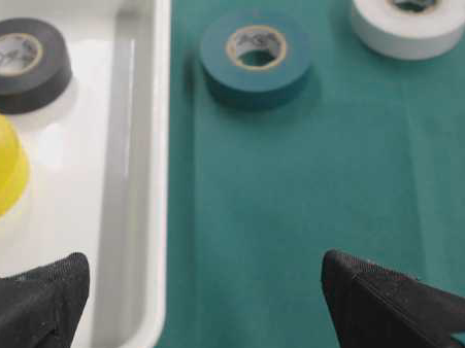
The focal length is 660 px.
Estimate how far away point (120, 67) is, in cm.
42.9
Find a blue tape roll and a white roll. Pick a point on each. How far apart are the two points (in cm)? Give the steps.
Blue tape roll: pixel (245, 33), depth: about 41.8 cm
White roll: pixel (405, 30), depth: about 40.8 cm
Gap in the image plane: about 9.9 cm
Depth gap = 41.8 - 40.8 = 1.0 cm
Distance = sqrt(gap in the image plane^2 + depth gap^2) = sqrt(9.9^2 + 1.0^2) = 10.0 cm
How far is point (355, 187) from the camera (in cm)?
37.8
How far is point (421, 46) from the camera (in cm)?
41.2
